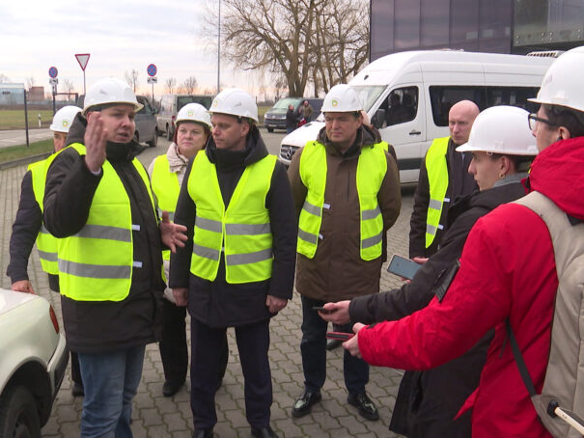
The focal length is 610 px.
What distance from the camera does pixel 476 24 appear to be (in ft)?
71.7

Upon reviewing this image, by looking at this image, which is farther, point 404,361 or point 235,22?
point 235,22

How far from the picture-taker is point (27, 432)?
2917mm

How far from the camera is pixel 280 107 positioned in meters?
32.8

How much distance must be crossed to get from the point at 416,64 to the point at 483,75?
5.66ft

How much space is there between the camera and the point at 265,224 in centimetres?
338

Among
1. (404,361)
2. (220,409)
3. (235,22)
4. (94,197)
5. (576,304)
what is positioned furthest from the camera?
(235,22)

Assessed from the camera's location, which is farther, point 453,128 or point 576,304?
point 453,128

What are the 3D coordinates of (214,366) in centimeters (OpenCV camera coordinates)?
(-44, 84, 352)

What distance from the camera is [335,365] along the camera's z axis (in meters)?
4.76

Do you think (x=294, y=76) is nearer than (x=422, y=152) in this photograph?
No

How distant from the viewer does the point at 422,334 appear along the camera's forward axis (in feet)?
5.69

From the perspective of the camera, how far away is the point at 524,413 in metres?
1.59

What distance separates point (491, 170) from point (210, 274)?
1702 mm

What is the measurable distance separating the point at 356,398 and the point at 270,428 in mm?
672

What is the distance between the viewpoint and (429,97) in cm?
1200

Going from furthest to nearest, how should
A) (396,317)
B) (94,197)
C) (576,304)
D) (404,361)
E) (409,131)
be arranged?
(409,131) → (94,197) → (396,317) → (404,361) → (576,304)

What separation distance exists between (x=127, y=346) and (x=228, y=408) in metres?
1.47

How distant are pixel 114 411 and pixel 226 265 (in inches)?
35.8

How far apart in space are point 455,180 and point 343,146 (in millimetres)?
822

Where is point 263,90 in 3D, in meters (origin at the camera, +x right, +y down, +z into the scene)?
(-2.10, -9.41, 44.65)

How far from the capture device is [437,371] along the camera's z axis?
2.13 m

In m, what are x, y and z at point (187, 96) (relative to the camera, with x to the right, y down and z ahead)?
(-4.43, -5.21, 26.26)
